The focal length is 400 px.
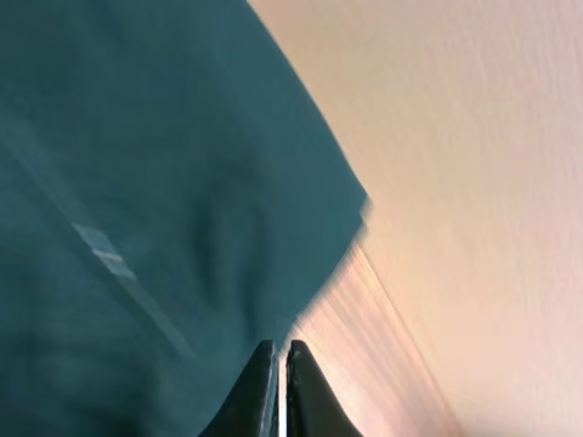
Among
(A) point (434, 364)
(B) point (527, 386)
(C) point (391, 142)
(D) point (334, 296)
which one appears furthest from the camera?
(A) point (434, 364)

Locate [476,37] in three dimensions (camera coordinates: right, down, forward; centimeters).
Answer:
(12.5, -12.2, 26.5)

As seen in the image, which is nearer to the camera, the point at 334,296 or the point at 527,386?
the point at 334,296

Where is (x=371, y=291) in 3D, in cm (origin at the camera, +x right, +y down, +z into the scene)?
(10.0, 9.2, 49.7)

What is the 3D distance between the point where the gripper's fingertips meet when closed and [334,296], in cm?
33.4

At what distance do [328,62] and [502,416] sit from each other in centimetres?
69.3

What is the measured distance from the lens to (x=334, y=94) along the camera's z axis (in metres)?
0.342

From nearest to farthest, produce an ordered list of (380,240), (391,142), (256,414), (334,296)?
(256,414), (391,142), (334,296), (380,240)

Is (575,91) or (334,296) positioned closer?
(575,91)

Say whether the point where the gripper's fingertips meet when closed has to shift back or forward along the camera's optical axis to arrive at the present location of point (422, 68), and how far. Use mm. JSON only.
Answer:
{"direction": "forward", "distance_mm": 201}

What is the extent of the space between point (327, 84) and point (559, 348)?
1.410 ft

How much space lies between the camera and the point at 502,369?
0.571 m

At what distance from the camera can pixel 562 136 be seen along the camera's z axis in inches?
11.46

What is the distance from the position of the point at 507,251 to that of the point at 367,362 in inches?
8.05

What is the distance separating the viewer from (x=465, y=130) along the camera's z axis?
31.9cm

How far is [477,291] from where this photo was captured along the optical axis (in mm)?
462

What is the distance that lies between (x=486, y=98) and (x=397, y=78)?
67 mm

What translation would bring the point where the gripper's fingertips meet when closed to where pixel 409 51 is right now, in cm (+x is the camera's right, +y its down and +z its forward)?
(8.9, -15.7, 19.5)

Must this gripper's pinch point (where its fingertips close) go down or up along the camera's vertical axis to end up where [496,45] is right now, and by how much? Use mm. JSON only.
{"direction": "up", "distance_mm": 150}

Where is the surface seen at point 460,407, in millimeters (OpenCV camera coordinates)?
(317, 353, 734)

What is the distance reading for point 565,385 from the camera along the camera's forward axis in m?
0.535

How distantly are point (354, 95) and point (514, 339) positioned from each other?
38.5cm

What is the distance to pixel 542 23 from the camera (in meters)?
0.245

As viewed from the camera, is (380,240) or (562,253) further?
(380,240)

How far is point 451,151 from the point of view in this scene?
0.338m

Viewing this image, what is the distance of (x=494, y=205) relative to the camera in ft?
1.188

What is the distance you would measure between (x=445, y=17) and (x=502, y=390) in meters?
0.585
